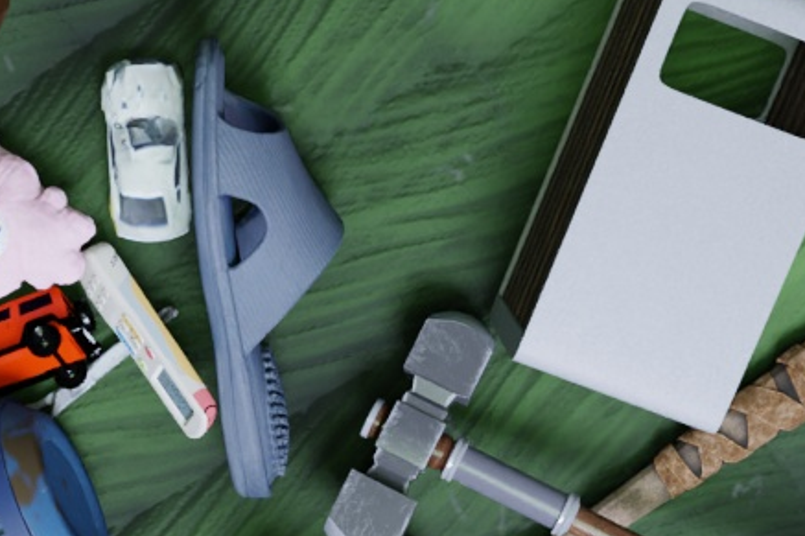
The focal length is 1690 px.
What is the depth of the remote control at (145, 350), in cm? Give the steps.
Opposite edges: (85, 249), (209, 430)
Actual span parallel to the image plane: about 12.5 cm
Apparent span = sqrt((209 - 85)^2 + (430 - 249)^2) = 219 px
Depth = focal length * actual span / apparent span = 1690 * 12.5 / 219 = 96.5 cm
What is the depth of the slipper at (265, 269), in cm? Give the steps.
Opposite edges: (219, 46), (251, 499)
Actual span parallel to the image plane: about 25.4 cm
Apparent span = sqrt((251 - 219)^2 + (499 - 46)^2) = 454 px
Depth = focal length * actual span / apparent span = 1690 * 25.4 / 454 = 94.6 cm
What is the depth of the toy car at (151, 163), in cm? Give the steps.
Opposite edges: (140, 61), (151, 243)
Actual span parallel to the image plane: about 10.4 cm
Apparent span = sqrt((151 - 140)^2 + (243 - 61)^2) = 182 px
Depth = focal length * actual span / apparent span = 1690 * 10.4 / 182 = 96.6 cm
